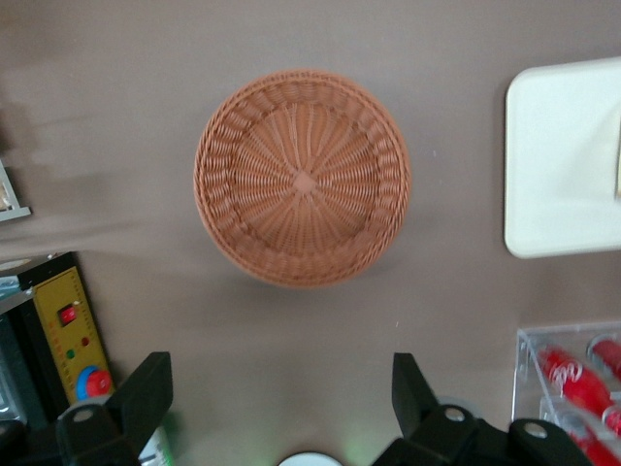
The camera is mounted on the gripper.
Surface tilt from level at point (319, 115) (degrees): 3
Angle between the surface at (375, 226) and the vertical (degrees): 31
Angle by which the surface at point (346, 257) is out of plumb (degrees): 37
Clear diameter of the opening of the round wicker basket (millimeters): 273
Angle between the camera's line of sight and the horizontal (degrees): 76
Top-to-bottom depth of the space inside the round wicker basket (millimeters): 46
